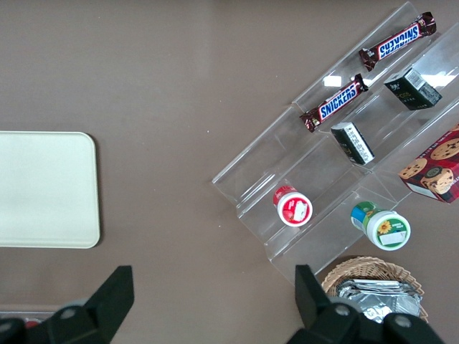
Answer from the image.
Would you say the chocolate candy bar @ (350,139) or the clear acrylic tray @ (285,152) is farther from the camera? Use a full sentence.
Between the chocolate candy bar @ (350,139) and the clear acrylic tray @ (285,152), the one lying at greater depth is the clear acrylic tray.
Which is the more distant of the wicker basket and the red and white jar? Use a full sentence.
Given the wicker basket and the red and white jar, the farther one from the lens is the wicker basket.
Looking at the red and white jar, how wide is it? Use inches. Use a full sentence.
From the image, the width of the red and white jar is estimated at 1.8in.
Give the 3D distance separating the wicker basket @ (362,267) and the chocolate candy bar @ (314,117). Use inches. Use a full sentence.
From the wicker basket @ (362,267) to the chocolate candy bar @ (314,117) it is 13.6in.
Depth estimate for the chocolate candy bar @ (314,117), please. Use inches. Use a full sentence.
The camera is separated from the chocolate candy bar @ (314,117) by 20.0in.
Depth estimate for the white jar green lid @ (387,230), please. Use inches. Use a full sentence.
From where the picture was taken, the white jar green lid @ (387,230) is about 14.9in away.
